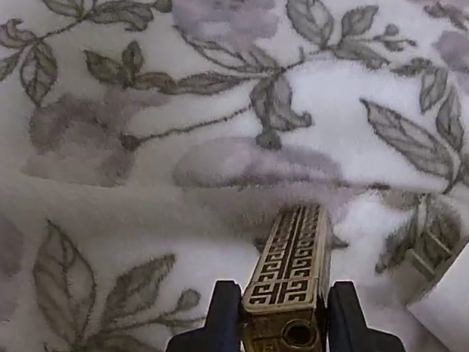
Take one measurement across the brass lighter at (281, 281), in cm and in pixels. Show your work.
True size ≈ 2.0 cm
Edges: (250, 280), (327, 284)
Size in the image = √((327 − 250)² + (284 − 280)²) = 77 px
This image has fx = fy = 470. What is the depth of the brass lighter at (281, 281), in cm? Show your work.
Distance from the camera = focal length × true size ÷ size in the image = 470 × 2.0 ÷ 77 = 12.2 cm
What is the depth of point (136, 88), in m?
0.210
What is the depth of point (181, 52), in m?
0.224
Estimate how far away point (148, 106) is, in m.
0.207
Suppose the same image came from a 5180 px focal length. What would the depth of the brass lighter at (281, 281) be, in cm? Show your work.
Distance from the camera = focal length × true size ÷ size in the image = 5180 × 2.0 ÷ 77 = 134.5 cm
